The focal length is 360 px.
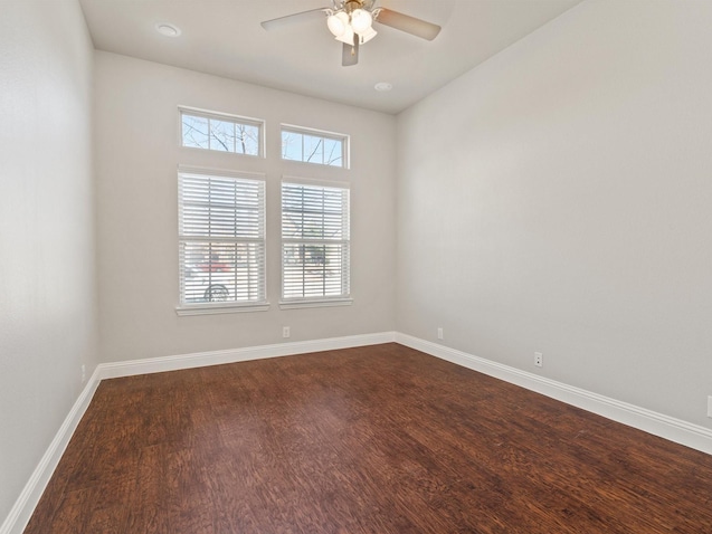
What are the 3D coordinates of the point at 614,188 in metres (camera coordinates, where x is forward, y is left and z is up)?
(2.64, -1.87, 0.57)

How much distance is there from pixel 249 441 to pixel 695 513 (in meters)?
2.32

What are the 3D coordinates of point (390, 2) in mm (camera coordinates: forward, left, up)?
(2811, -268, 2042)

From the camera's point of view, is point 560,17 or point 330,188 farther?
point 330,188

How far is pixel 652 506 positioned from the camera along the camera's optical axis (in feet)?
5.57

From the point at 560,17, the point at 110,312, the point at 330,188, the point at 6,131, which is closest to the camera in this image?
the point at 6,131

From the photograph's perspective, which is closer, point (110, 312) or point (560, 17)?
point (560, 17)

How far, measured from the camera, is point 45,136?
6.62 ft

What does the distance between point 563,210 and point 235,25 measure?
314 cm

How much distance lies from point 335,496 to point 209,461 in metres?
0.80

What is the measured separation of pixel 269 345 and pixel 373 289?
1562 mm

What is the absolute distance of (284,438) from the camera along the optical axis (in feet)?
7.73

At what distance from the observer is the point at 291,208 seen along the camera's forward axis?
14.4ft

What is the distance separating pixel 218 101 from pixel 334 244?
6.83ft

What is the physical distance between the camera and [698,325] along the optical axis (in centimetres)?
225

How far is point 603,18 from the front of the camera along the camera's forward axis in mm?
2675

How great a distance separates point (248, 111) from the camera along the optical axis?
4127 millimetres

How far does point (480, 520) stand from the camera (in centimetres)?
161

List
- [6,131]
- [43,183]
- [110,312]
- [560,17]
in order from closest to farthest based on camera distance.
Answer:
1. [6,131]
2. [43,183]
3. [560,17]
4. [110,312]

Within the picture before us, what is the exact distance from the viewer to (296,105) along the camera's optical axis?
4390 mm

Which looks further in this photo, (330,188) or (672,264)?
(330,188)

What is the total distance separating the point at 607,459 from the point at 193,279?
3.79m

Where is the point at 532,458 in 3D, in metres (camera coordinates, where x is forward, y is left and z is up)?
(2.11, -1.03, -1.11)
